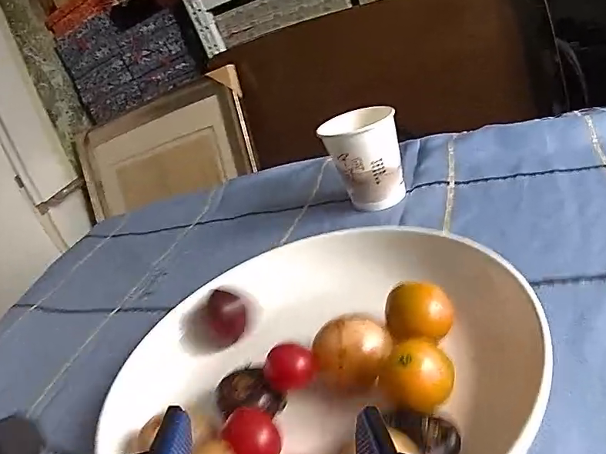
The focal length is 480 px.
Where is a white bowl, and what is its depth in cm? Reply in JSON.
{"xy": [303, 283], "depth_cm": 35.0}
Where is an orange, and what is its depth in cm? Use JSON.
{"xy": [418, 307], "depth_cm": 24.3}
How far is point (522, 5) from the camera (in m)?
0.86
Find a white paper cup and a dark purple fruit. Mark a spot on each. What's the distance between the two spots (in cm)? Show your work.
White paper cup: pixel (363, 141), depth ≈ 39.3 cm
Dark purple fruit: pixel (242, 387), depth ≈ 26.1 cm
Offset across the image ≈ 21.0 cm
Depth offset = 39.3 - 26.1 = 13.2 cm
Straight-line distance = sqrt(offset across the image^2 + depth offset^2) = sqrt(21.0^2 + 13.2^2) = 24.8 cm
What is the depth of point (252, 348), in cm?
32.8
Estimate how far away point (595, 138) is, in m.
0.38
